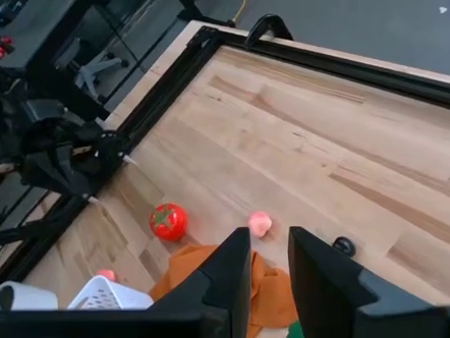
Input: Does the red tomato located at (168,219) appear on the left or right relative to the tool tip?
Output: Left
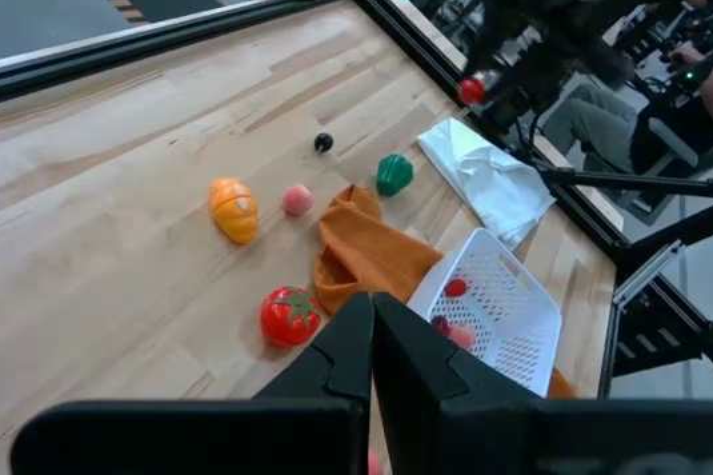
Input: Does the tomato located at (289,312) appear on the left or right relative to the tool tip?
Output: Left
